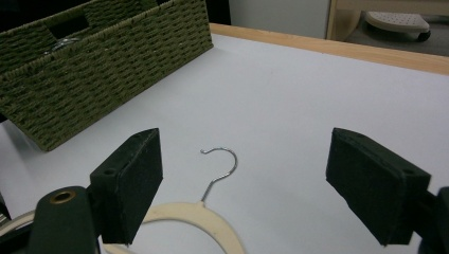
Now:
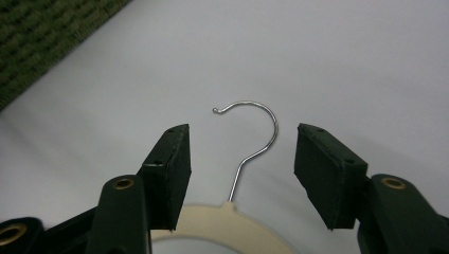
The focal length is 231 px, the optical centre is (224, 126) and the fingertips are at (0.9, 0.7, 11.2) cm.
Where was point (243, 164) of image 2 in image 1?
[212, 182]
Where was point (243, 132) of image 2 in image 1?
[216, 165]
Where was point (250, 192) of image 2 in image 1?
[214, 197]
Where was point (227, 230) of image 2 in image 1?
[197, 216]
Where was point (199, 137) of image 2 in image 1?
[189, 165]
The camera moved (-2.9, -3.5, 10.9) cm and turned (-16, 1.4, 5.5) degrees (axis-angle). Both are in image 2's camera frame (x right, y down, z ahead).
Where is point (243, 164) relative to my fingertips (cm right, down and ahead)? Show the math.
Same point in image 1: (212, 182)
Lens distortion: small
Without the rotation = (212, 182) rotated by (16, -1.4, -5.5) degrees = (209, 118)
Disparity in y = 118 - 164 = -46 px
Pixels from centre = 118 - 126 = -8 px
Depth = (focal length · move down - pixels from centre · move ahead) / disparity = (231 · (-3.5) - (-8) · 10.9) / (-46) = (-808.5 - (-87.2)) / (-46) = -721.3 / (-46) = 15.7 cm
Right of the camera = (x - centre x) · depth / focal length = (243 - 224) · 15.7 / 231 = 1.3 cm
Down from the camera = (y - centre y) · depth / focal length = (164 - 126) · 15.7 / 231 = 2.6 cm
From the fingertips = (right, down, depth) - fingertips = (1.3, 2.6, 15.7) - (0.9, 0.7, 11.2) = (0.4, 1.9, 4.5) cm
Between the fingers? no
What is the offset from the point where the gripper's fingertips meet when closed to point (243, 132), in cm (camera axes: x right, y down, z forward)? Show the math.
Same point in image 1: (216, 165)
Lens distortion: small
Without the rotation = (216, 165) rotated by (16, -1.4, -5.5) degrees = (211, 101)
Disparity in x = 211 - 243 = -32 px
Pixels from centre = 211 - 224 = -13 px
Depth = (focal length · move right - pixels from centre · move ahead) / disparity = (231 · (-2.9) - (-13) · 10.9) / (-32) = (-669.9 - (-141.7)) / (-32) = -528.2 / (-32) = 16.5 cm
Right of the camera = (x - centre x) · depth / focal length = (243 - 224) · 16.5 / 231 = 1.4 cm
Down from the camera = (y - centre y) · depth / focal length = (132 - 126) · 16.5 / 231 = 0.4 cm
From the fingertips = (right, down, depth) - fingertips = (1.4, 0.4, 16.5) - (0.9, 0.7, 11.2) = (0.5, -0.3, 5.3) cm
Between the fingers? no
